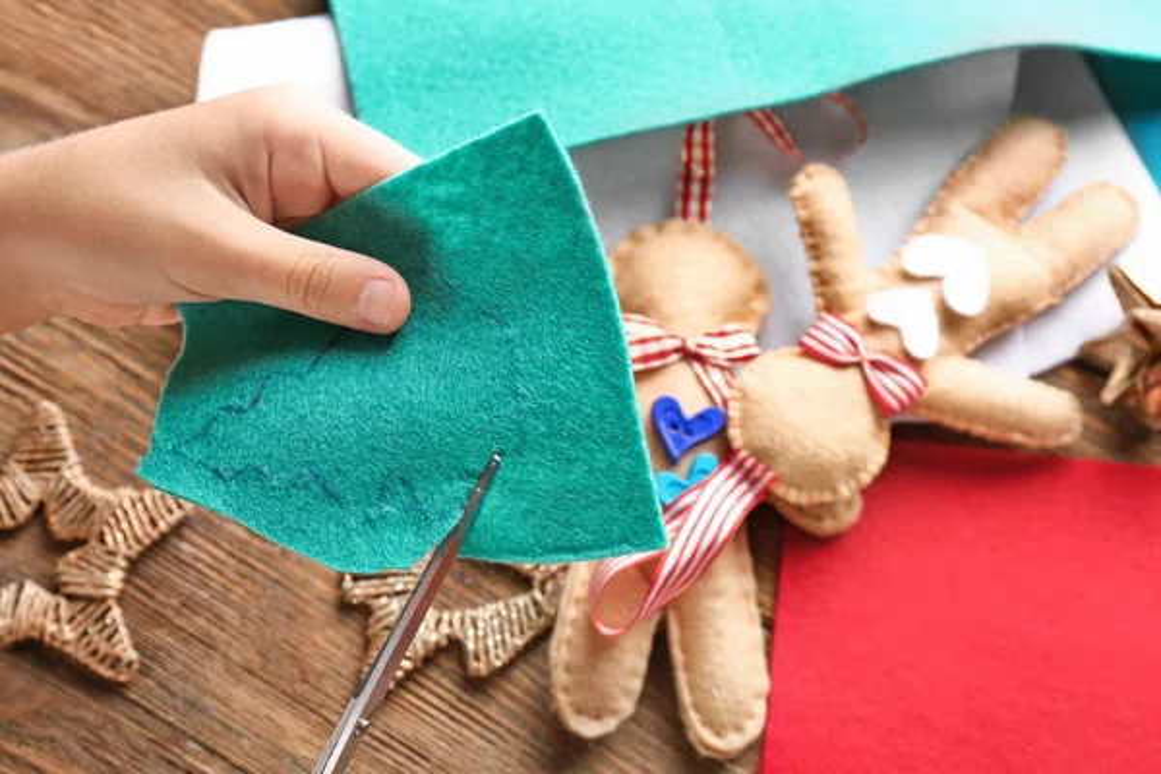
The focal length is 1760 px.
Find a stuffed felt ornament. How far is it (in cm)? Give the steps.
Pixel: (684, 403)
Opposite edges: (689, 740), (707, 124)
Apparent span = √((707 − 689)² + (740 − 124)²) = 616 px
Real span ≈ 19.1 cm
Distance from the camera = focal length × real span ÷ apparent span = 1760 × 19.1 ÷ 616 = 54.6 cm
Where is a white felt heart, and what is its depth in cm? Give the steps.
Pixel: (951, 269)
Opposite edges: (914, 238), (987, 300)
Apparent span = √((987 − 914)² + (300 − 238)²) = 96 px
Real span ≈ 3.0 cm
Distance from the camera = focal length × real span ÷ apparent span = 1760 × 3.0 ÷ 96 = 55.0 cm
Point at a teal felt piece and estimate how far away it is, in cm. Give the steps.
Pixel: (428, 384)
Opposite edges: (165, 488), (614, 306)
Apparent span = √((614 − 165)² + (488 − 306)²) = 484 px
Real span ≈ 12.0 cm
Distance from the camera = focal length × real span ÷ apparent span = 1760 × 12.0 ÷ 484 = 43.6 cm
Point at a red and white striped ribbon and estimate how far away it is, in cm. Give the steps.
Pixel: (687, 540)
Opposite edges: (596, 629), (765, 465)
Apparent span = √((765 − 596)² + (629 − 465)²) = 235 px
Real span ≈ 7.1 cm
Distance from the camera = focal length × real span ÷ apparent span = 1760 × 7.1 ÷ 235 = 53.2 cm
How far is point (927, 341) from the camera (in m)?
0.552
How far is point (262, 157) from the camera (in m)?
0.472
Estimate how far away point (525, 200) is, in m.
0.423
